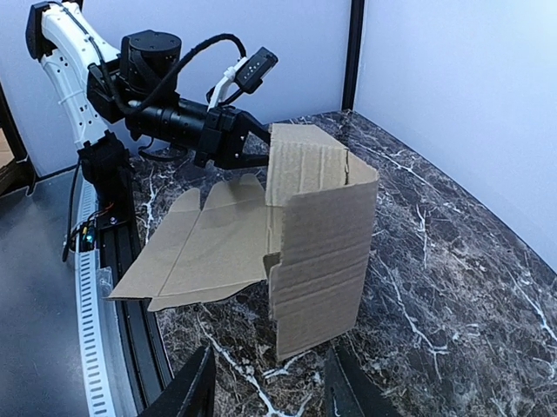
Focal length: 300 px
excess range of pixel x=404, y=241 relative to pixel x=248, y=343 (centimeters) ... 13.4
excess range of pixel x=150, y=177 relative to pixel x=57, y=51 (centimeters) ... 27.5
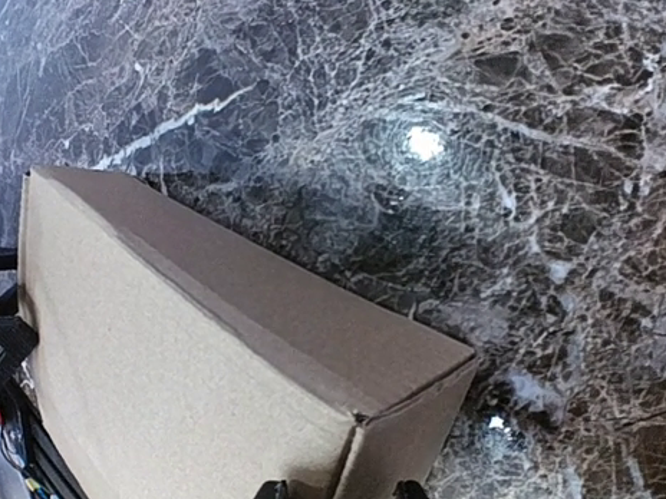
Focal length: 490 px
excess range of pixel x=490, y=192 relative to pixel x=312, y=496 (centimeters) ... 2.9
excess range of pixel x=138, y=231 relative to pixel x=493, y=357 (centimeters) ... 2.1
